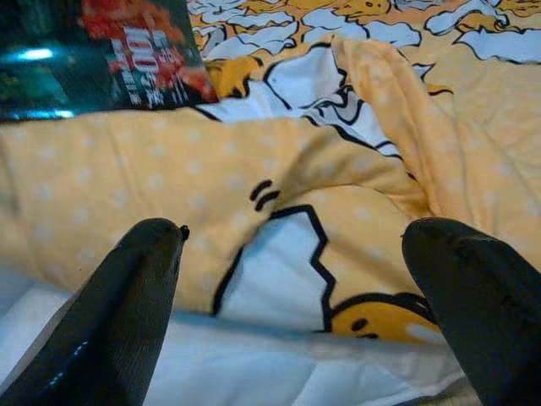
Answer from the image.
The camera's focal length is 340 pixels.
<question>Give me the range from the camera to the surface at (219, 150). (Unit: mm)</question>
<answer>Approximately 230 mm.</answer>
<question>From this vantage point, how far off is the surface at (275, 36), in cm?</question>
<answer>Approximately 57.2 cm.</answer>
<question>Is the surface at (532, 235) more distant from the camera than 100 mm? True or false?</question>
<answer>True.</answer>
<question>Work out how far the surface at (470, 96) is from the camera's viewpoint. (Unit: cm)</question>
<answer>Approximately 35.3 cm.</answer>
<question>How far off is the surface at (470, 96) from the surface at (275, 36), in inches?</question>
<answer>Approximately 13.3 in.</answer>
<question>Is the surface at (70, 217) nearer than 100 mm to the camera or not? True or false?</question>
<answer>False.</answer>
